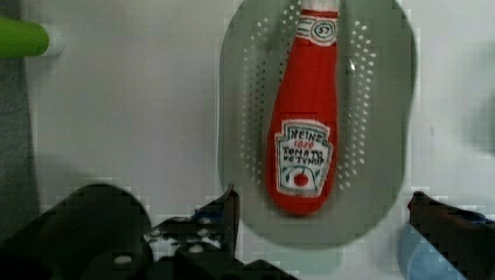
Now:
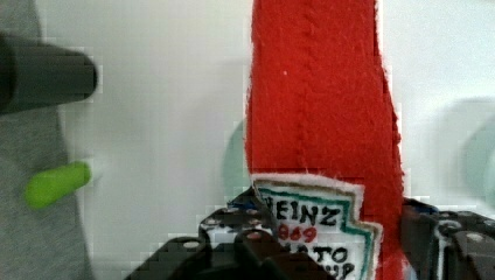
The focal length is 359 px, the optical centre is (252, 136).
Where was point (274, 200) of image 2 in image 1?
moved
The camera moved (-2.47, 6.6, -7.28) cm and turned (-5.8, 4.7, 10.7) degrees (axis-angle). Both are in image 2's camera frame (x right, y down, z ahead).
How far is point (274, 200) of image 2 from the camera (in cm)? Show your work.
In image 1: it moved, so can't triangulate
Depth by eye ~ 13.8 cm
